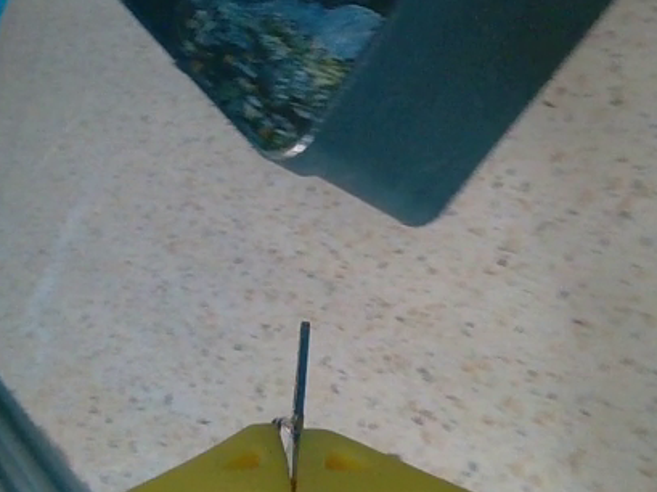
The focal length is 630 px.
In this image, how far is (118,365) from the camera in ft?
1.060

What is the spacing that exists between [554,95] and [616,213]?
0.046 meters

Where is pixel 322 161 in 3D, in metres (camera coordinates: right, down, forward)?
(-0.002, -0.023, 0.175)

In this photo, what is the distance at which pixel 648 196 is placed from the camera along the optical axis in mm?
183

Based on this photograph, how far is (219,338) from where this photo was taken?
0.918 ft

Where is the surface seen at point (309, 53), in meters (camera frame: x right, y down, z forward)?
(-0.006, -0.054, 0.176)

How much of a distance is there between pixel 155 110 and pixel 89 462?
0.659 feet

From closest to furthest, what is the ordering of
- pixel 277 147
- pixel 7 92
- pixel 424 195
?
1. pixel 277 147
2. pixel 424 195
3. pixel 7 92

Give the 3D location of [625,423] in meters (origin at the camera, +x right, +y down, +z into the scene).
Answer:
(0.078, 0.047, 0.171)

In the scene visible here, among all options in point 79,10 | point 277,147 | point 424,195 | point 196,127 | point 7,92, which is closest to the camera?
point 277,147

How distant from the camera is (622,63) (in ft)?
0.649

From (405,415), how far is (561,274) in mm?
68

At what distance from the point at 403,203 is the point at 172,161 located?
0.179 metres

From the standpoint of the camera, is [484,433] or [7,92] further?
[7,92]

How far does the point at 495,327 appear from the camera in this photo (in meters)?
0.200

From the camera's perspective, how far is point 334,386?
0.233 m

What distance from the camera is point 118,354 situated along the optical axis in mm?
326

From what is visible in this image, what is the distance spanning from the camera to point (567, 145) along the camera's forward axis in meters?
0.202

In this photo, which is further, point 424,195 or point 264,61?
point 424,195

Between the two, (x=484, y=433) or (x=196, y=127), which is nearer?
(x=484, y=433)

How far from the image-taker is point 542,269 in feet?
0.643

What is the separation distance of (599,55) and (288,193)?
0.133 meters

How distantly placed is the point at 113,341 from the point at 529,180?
9.11 inches
